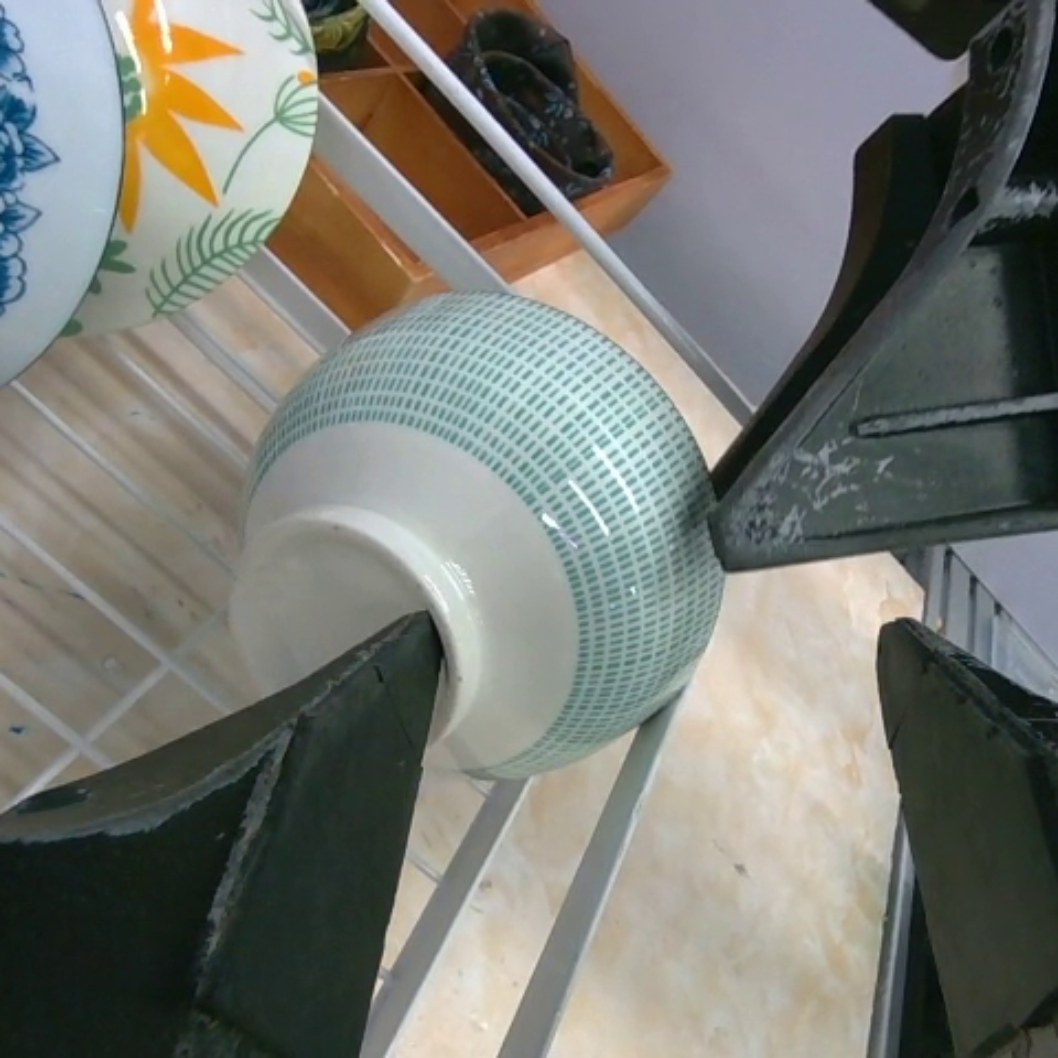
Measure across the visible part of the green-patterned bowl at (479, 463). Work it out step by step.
Real size ≈ 9.9 cm
Edges: (263, 438), (710, 628)
Size in pixels = √((710 − 263)² + (628 − 438)²) = 486 px
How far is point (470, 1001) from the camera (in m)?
0.248
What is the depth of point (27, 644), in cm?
21.7
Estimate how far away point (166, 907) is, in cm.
6.8
